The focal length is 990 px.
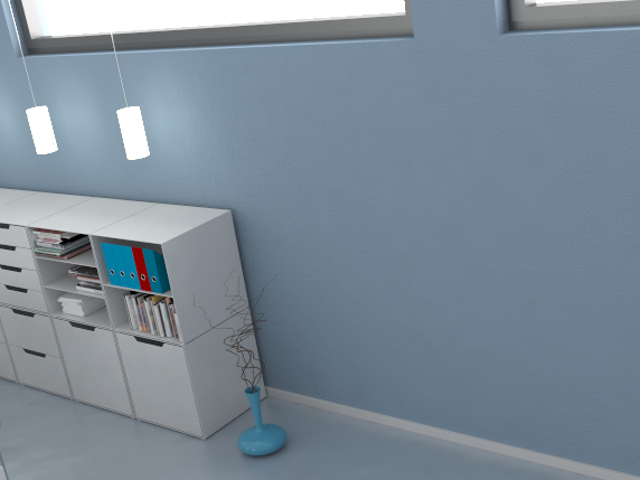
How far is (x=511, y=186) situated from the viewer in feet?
14.0

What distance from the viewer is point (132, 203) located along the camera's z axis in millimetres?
5795

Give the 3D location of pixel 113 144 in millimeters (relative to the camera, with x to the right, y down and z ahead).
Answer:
(-1211, -556, 5827)

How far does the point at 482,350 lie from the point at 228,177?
1653 millimetres

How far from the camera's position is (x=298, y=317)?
17.6 ft

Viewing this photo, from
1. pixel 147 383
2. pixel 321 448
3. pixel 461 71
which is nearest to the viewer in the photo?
pixel 461 71

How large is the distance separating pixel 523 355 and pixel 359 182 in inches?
43.9

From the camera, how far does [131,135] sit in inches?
205

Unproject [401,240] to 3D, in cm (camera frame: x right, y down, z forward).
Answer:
(39, 0, 474)

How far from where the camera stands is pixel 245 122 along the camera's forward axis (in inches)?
201

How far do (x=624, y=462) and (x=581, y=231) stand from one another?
1.09 m

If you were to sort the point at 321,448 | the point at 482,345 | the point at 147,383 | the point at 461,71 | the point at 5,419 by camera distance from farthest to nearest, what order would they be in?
the point at 5,419
the point at 147,383
the point at 321,448
the point at 482,345
the point at 461,71

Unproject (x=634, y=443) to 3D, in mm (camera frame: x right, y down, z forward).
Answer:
(1378, 891, 4333)

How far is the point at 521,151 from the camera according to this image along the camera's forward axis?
4.18 meters

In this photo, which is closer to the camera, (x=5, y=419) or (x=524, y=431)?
(x=524, y=431)

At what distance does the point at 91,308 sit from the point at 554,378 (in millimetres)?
2737

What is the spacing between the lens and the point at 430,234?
4.62 metres

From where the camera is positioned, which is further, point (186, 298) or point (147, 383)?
point (147, 383)

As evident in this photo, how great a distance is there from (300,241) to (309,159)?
47cm

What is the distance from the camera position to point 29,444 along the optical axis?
5.59m

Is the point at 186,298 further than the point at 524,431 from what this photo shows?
Yes

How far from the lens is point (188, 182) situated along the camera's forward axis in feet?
18.2

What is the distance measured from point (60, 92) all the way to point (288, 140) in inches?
68.9
